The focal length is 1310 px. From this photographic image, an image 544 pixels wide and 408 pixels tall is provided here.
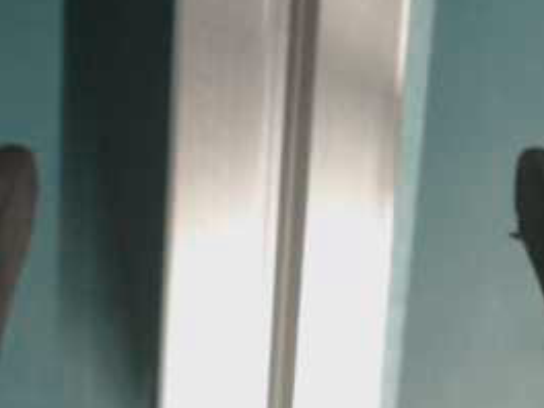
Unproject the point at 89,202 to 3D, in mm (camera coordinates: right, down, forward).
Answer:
(-32, 0, 231)

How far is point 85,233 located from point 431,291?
62 mm

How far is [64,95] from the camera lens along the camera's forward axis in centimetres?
22.5

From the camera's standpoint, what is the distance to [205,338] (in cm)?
17.1

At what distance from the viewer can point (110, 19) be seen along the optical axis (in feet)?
0.725

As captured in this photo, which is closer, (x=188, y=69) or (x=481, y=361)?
(x=188, y=69)

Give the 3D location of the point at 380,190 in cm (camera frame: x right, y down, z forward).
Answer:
(1.3, -0.2, 16.3)

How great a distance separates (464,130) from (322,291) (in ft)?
0.216

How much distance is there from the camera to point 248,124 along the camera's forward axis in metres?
0.162

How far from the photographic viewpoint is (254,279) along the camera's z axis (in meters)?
0.169

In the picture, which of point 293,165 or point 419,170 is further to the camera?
point 419,170

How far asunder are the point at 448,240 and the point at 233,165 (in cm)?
7.6

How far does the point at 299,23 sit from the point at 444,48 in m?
0.064

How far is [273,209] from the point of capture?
0.166 meters

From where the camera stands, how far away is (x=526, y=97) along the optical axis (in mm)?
221

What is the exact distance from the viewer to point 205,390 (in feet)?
0.571

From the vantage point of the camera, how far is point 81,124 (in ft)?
0.744

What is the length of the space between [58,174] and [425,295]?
0.223ft

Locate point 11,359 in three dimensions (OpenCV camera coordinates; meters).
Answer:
(-0.047, 0.028, 0.242)
